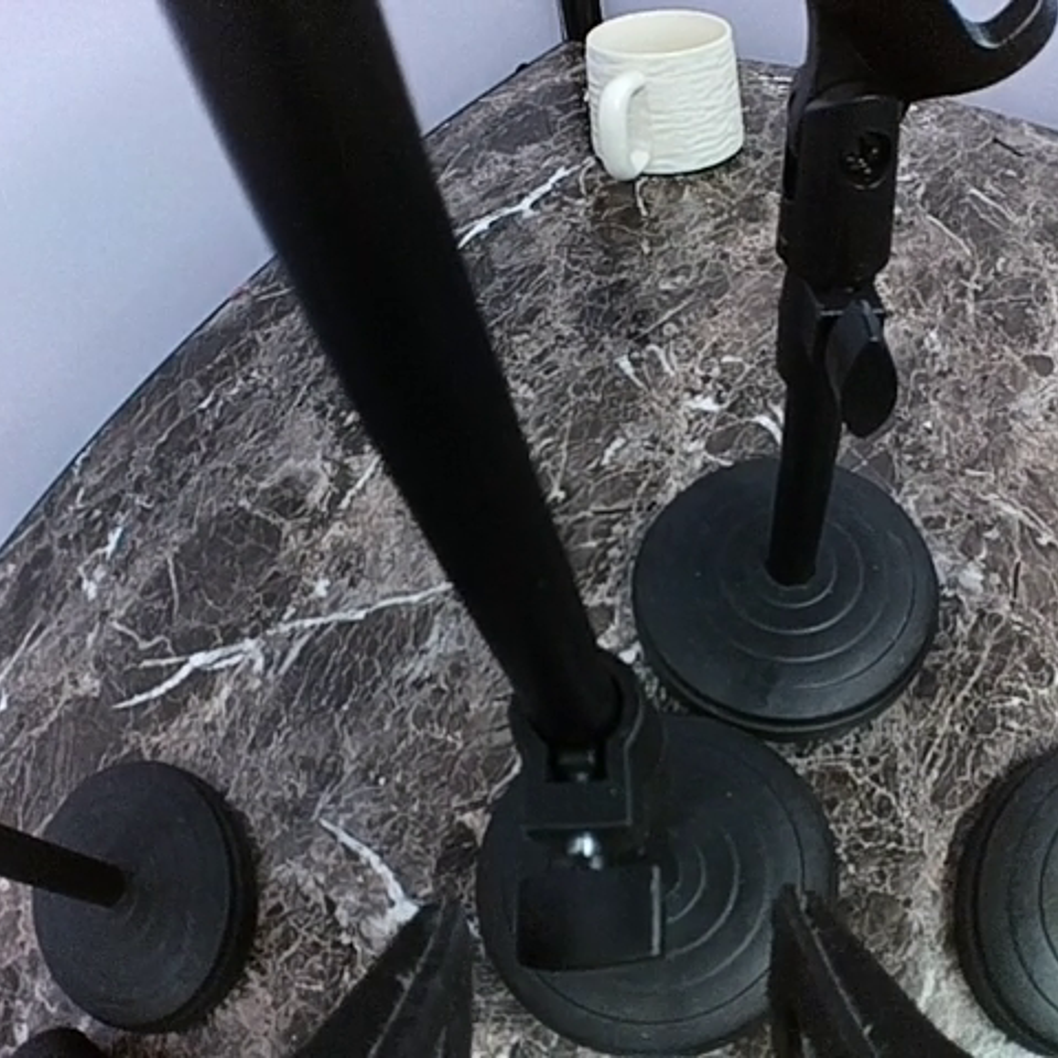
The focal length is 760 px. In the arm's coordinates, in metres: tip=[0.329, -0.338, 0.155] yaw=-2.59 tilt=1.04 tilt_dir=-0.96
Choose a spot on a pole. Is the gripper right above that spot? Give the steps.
Pole: pixel (300, 76)
Spot straight below the gripper: (621, 932)
Offset right in the image: about -0.005 m
Offset up in the image: about 0.028 m
Image right, in the arm's axes = (cos(yaw), sin(yaw)) = (cos(-2.59), sin(-2.59)) = (-0.852, -0.524)
Image up, in the arm's axes = (-sin(yaw), cos(yaw)) = (0.524, -0.852)
Move = offset right * image right + offset up * image up = -0.005 * (-0.852, -0.524) + 0.028 * (0.524, -0.852) = (0.019, -0.021) m
Goal = tip + move = (0.329, -0.338) + (0.019, -0.021) = (0.348, -0.359) m
Distance to move = sqrt(0.019^2 + (-0.021)^2) = 0.028 m
Lined up (within 0.02 m)? 0.028 >= 0.02, so no
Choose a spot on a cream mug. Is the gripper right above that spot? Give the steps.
Cream mug: pixel (662, 67)
Spot straight below the gripper: (621, 932)
Offset right in the image: about 0.029 m
Offset up in the image: about 0.431 m
Image right, in the arm's axes = (cos(yaw), sin(yaw)) = (cos(-2.59), sin(-2.59)) = (-0.852, -0.524)
Image up, in the arm's axes = (-sin(yaw), cos(yaw)) = (0.524, -0.852)
Move = offset right * image right + offset up * image up = 0.029 * (-0.852, -0.524) + 0.431 * (0.524, -0.852) = (0.201, -0.382) m
Goal = tip + move = (0.329, -0.338) + (0.201, -0.382) = (0.530, -0.720) m
Distance to move = sqrt(0.201^2 + (-0.382)^2) = 0.432 m
Lined up (within 0.02 m)? 0.432 >= 0.02, so no
